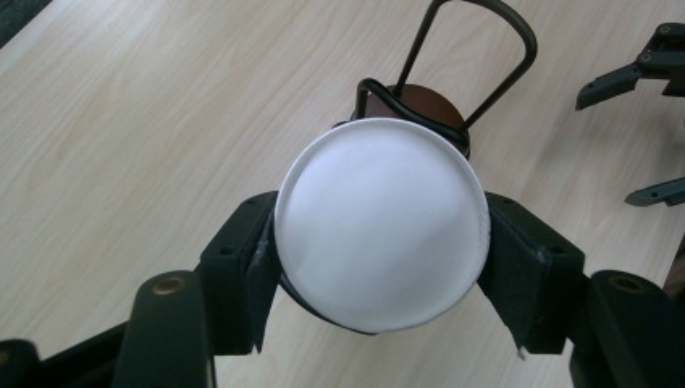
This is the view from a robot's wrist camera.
**Question:** depth from camera for the spot at pixel x=115, y=94
Reply in plain English.
**Answer:** The distance from the camera to the spot at pixel x=115, y=94 is 30.8 cm.

**Question:** What's the range from the camera to the spot at pixel x=338, y=60? Reply in plain English.
**Answer:** The estimated depth of the spot at pixel x=338, y=60 from the camera is 32.6 cm.

**Question:** between the spot at pixel x=20, y=225 and the spot at pixel x=428, y=18 which is further from camera
Reply in plain English.
**Answer:** Comparing the spot at pixel x=20, y=225 with the spot at pixel x=428, y=18, the object at greater depth is the spot at pixel x=20, y=225.

**Question:** Compare the depth of the spot at pixel x=218, y=126 and the spot at pixel x=433, y=238. Which is farther? Reply in plain English.
**Answer:** Measured from the camera, the farther of the spot at pixel x=218, y=126 and the spot at pixel x=433, y=238 is the spot at pixel x=218, y=126.

